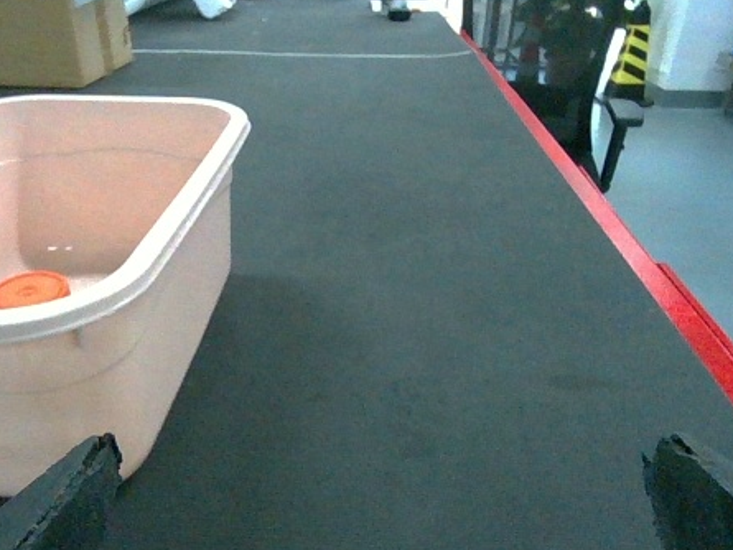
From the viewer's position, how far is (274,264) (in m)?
0.622

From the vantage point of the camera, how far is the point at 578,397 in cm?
46.6

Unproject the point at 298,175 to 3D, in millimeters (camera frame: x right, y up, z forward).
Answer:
(-86, 125, 838)

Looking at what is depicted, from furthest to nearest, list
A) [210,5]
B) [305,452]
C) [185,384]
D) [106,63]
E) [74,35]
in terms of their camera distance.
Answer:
[210,5], [106,63], [74,35], [185,384], [305,452]

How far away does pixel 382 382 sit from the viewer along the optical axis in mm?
469

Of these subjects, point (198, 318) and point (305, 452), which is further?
point (198, 318)

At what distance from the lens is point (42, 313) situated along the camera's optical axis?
0.250 metres

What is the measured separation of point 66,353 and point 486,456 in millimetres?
254

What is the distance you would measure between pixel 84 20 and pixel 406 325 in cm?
96.5

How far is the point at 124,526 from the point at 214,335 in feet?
0.613

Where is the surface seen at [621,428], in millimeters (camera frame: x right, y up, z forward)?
(166, -101, 440)

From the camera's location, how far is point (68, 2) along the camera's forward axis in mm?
1107

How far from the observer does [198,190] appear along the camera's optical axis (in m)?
0.368

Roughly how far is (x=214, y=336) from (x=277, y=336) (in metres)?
0.049

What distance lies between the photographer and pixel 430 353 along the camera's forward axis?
504 millimetres

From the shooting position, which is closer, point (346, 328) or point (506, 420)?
point (506, 420)

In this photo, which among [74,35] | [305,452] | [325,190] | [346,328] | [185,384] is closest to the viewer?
[305,452]

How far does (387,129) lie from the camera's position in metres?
1.018

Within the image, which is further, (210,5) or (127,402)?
(210,5)

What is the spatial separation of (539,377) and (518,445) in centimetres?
7.7

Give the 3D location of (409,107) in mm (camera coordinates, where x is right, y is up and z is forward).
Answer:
(70, 278, 1124)

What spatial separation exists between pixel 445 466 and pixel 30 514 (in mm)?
348

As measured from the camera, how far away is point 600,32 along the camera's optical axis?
2.053 meters
